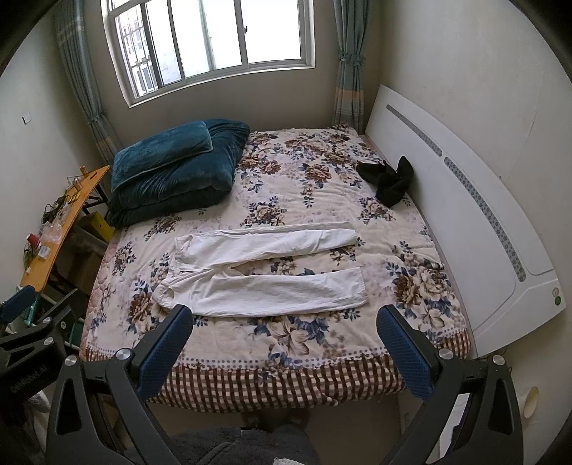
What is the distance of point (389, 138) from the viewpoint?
130.7 cm

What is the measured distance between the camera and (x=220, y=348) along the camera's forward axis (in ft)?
2.277

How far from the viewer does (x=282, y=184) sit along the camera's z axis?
119.7 cm

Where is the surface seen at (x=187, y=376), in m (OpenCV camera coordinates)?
(-0.337, 0.464, 0.623)

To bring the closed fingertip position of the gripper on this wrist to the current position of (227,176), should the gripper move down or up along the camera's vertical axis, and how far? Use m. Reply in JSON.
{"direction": "up", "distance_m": 0.387}

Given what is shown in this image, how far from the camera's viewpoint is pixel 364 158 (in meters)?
1.329

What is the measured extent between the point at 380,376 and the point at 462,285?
571 mm

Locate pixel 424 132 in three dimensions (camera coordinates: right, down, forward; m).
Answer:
(0.798, -0.628, 0.949)

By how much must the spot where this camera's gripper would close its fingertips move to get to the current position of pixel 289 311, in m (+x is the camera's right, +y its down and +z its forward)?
(0.019, 0.203, 0.636)

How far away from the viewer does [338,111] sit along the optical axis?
157.2 cm

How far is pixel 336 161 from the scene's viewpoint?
1299 mm

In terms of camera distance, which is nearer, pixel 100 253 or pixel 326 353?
pixel 326 353

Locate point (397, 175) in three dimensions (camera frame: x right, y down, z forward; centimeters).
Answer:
(62.8, -37.8, 107.5)

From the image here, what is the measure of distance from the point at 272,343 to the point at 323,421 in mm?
657

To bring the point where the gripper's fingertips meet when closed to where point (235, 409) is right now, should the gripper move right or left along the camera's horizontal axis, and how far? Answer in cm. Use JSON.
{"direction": "left", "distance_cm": 16.3}

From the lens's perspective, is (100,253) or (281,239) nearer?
(281,239)

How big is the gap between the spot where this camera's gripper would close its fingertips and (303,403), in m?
0.637

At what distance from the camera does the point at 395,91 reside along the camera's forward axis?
3.782 feet

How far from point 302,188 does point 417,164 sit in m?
0.703

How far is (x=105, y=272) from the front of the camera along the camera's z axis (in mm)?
958

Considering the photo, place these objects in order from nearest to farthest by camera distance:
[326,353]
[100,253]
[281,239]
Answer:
[326,353] → [281,239] → [100,253]

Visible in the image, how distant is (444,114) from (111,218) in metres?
2.030

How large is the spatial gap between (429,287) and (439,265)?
0.146 meters

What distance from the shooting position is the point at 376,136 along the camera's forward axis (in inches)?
58.58

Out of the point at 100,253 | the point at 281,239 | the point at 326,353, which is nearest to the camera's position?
the point at 326,353

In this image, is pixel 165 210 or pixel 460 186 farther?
pixel 165 210

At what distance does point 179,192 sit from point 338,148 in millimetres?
1054
